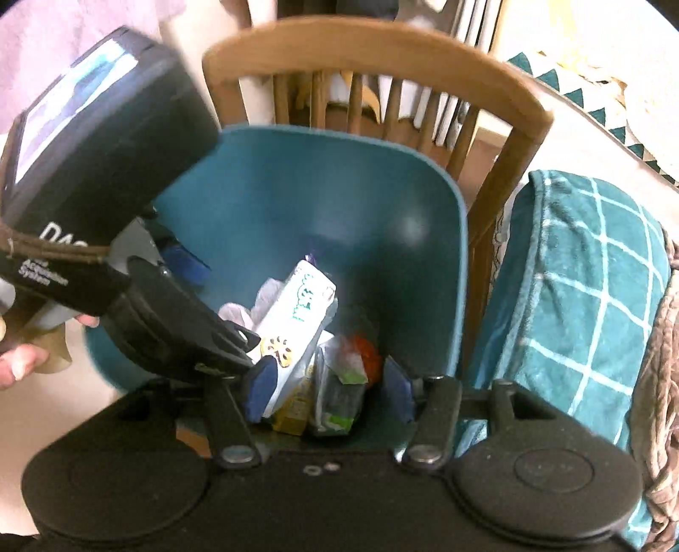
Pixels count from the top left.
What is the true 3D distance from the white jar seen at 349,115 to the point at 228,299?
White jar not visible.
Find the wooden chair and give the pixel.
382,55
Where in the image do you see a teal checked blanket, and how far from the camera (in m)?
585,289, 0.311 m
